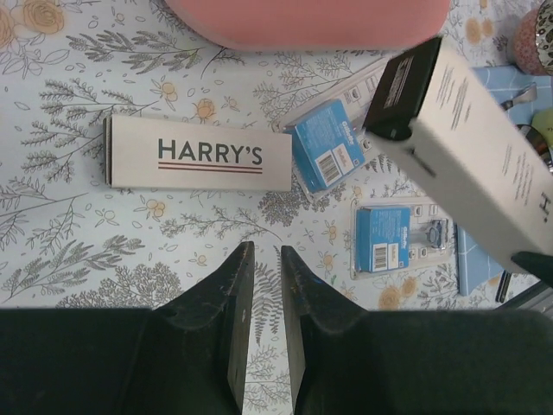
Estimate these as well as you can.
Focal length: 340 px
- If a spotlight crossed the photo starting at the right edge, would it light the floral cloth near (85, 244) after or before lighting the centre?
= after
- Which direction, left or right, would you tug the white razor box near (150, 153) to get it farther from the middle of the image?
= left
